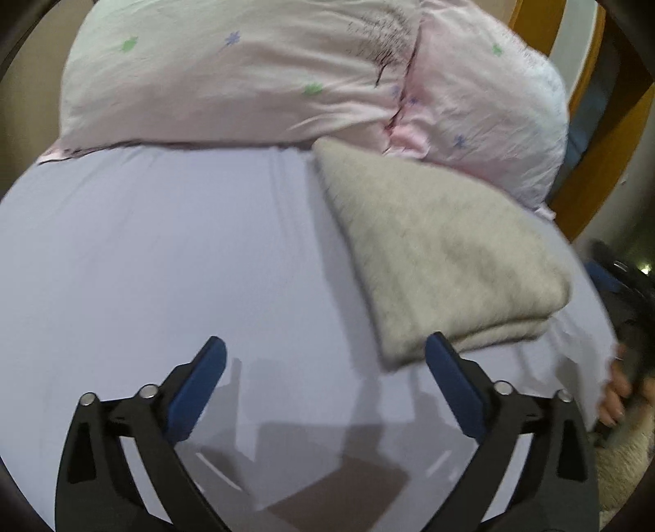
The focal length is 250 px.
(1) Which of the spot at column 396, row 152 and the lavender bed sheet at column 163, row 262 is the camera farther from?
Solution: The spot at column 396, row 152.
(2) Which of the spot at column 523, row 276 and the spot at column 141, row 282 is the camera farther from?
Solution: The spot at column 523, row 276.
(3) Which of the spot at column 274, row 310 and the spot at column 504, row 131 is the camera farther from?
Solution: The spot at column 504, row 131.
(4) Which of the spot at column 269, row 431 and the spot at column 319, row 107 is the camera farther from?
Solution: The spot at column 319, row 107.
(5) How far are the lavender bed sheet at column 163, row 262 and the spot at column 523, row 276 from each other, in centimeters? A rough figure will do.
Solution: About 29cm.
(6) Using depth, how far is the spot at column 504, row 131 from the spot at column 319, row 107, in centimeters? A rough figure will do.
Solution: About 35cm.
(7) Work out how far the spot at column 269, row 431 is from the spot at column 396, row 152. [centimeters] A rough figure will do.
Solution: About 38cm.
